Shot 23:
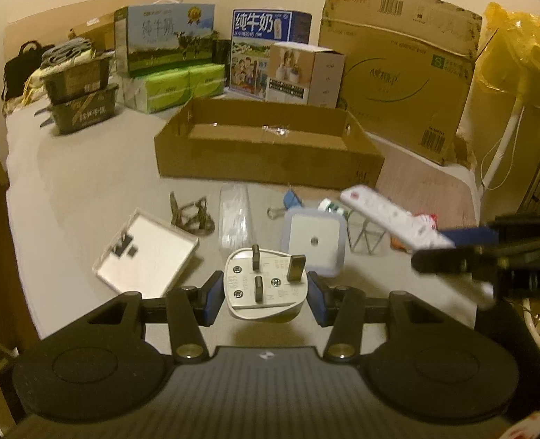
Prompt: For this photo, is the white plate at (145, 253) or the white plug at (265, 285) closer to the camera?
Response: the white plug

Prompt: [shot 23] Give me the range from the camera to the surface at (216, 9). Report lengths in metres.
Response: 1.273 metres

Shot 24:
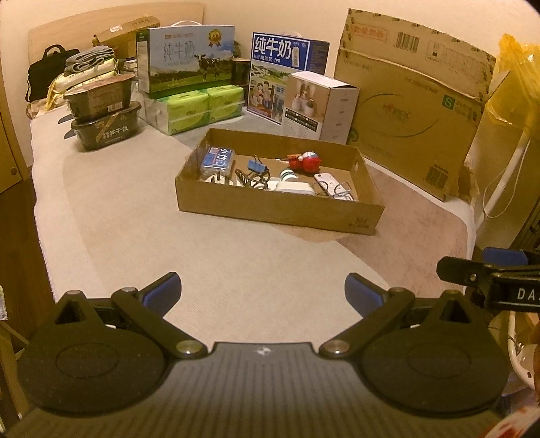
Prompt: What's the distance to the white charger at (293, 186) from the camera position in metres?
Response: 0.376 metres

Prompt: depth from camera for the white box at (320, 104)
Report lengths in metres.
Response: 0.517 metres

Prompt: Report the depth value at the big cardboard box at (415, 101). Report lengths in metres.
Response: 0.467 metres

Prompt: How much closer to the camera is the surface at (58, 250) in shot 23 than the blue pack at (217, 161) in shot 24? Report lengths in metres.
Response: 0.238 metres

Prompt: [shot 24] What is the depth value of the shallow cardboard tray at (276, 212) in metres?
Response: 0.391 metres

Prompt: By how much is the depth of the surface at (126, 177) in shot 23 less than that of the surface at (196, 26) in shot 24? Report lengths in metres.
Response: 0.168 metres

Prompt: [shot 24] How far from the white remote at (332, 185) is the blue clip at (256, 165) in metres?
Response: 0.160 metres

